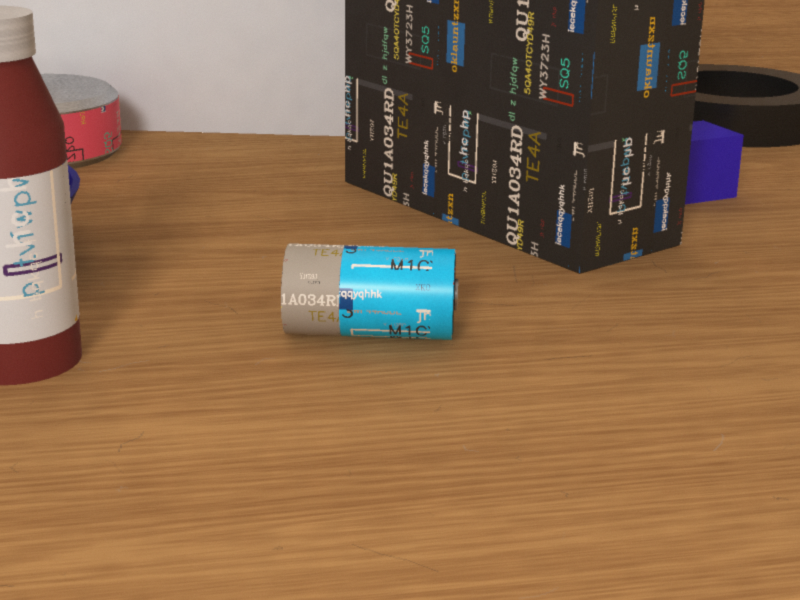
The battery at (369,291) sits eighteen inches from the camera.
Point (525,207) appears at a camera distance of twenty-two inches.
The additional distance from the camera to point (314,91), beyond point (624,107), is eight inches.
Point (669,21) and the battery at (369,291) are seven inches apart.
